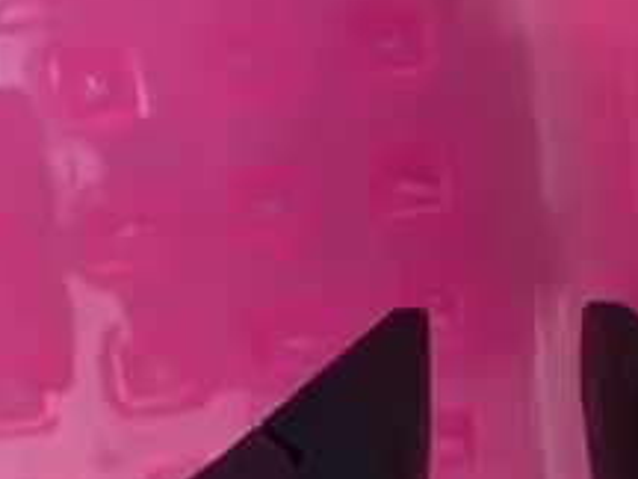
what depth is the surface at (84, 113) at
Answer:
4.6 in
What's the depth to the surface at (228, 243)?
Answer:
4.7 in
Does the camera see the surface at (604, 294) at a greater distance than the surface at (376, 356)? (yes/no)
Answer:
yes
